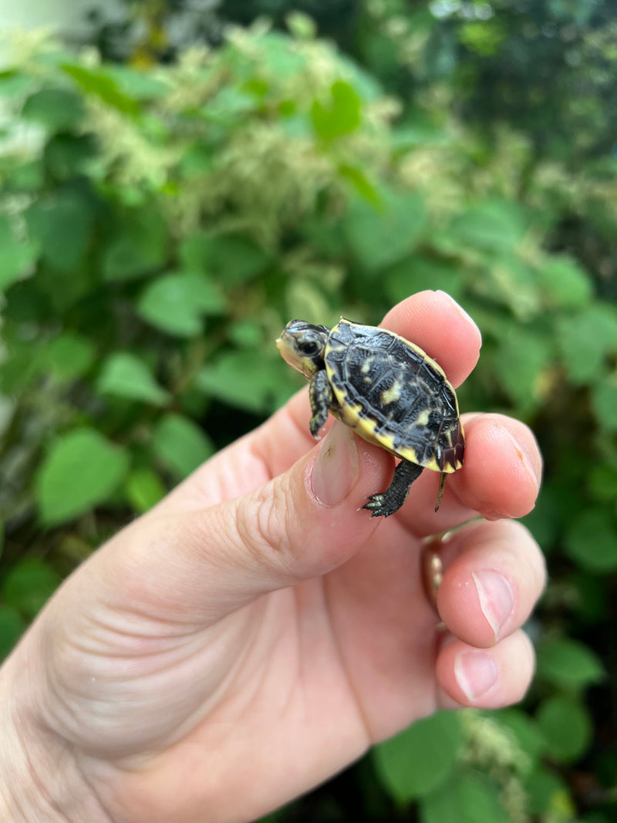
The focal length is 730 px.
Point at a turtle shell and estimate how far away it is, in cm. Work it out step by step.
Location: (395, 395)
Endpoints: (332, 329), (460, 464)
Size in the image = √((460 - 332)² + (464 - 329)²) = 186 px
Actual size ≈ 3.0 cm
Depth = focal length · actual size / size in the image = 730 · 3.0 / 186 = 11.8 cm
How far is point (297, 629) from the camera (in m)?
0.146
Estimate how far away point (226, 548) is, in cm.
10.8
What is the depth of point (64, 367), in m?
0.174
